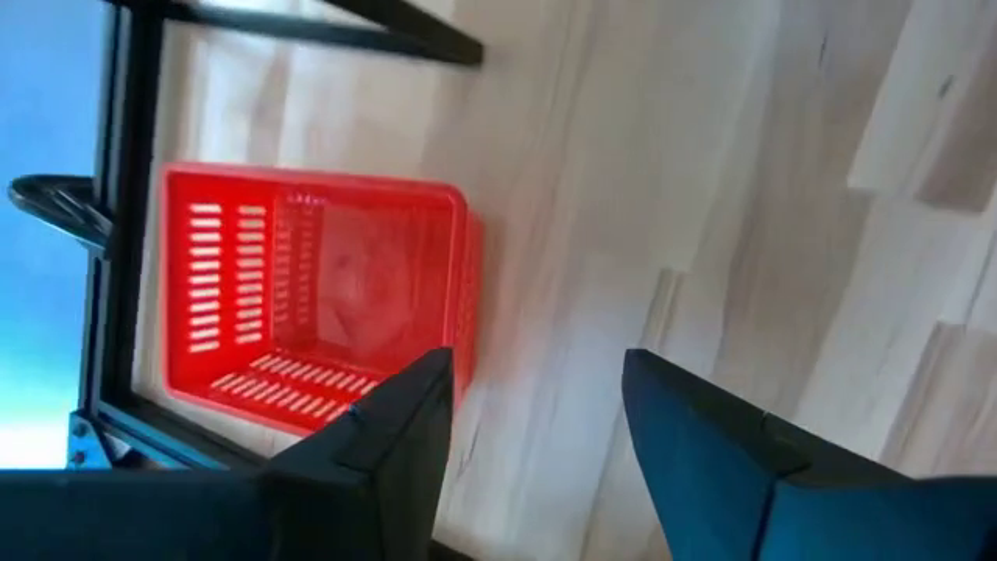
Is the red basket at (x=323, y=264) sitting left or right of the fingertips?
Left.
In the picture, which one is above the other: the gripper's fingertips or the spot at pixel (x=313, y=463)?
The gripper's fingertips.
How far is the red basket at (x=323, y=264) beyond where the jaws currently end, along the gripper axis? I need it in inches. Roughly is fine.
Approximately 6 inches.
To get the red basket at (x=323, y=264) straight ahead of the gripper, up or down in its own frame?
Down.
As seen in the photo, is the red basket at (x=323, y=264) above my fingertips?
Yes.
